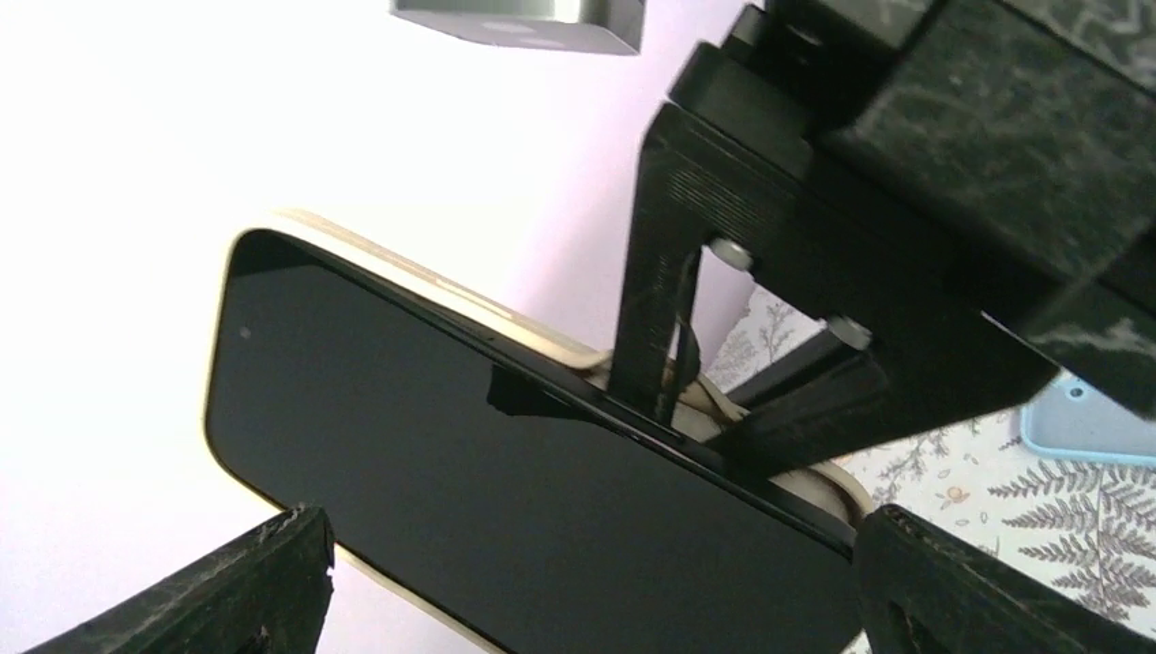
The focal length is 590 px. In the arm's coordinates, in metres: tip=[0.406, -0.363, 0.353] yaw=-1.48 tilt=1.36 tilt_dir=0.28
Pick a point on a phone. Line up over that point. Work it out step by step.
Phone: at (559, 525)
Going straight down, the gripper lands at: (714, 606)
Offset right in the image ~ -0.021 m
Offset up in the image ~ 0.016 m
Image right, in the arm's axes = (cos(yaw), sin(yaw)) = (cos(-1.48), sin(-1.48)) = (0.091, -0.996)
Image up, in the arm's axes = (-sin(yaw), cos(yaw)) = (0.996, 0.091)
Move = offset right * image right + offset up * image up = -0.021 * (0.091, -0.996) + 0.016 * (0.996, 0.091) = (0.014, 0.022) m
New position = tip + move = (0.406, -0.363) + (0.014, 0.022) = (0.420, -0.341) m
Length of the move = sqrt(0.014**2 + 0.022**2) = 0.026 m
Already lined up (within 0.02 m)? 0.026 >= 0.02, so no
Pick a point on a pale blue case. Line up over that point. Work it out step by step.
Pale blue case: at (1077, 428)
Going straight down, the gripper lands at: (714, 606)
Offset right in the image ~ 0.085 m
Offset up in the image ~ 0.172 m
Image right, in the arm's axes = (cos(yaw), sin(yaw)) = (cos(-1.48), sin(-1.48)) = (0.091, -0.996)
Image up, in the arm's axes = (-sin(yaw), cos(yaw)) = (0.996, 0.091)
Move = offset right * image right + offset up * image up = 0.085 * (0.091, -0.996) + 0.172 * (0.996, 0.091) = (0.179, -0.069) m
New position = tip + move = (0.406, -0.363) + (0.179, -0.069) = (0.585, -0.432) m
Length of the move = sqrt(0.179**2 + (-0.069)**2) = 0.192 m
Already lined up (within 0.02 m)? 0.192 >= 0.02, so no
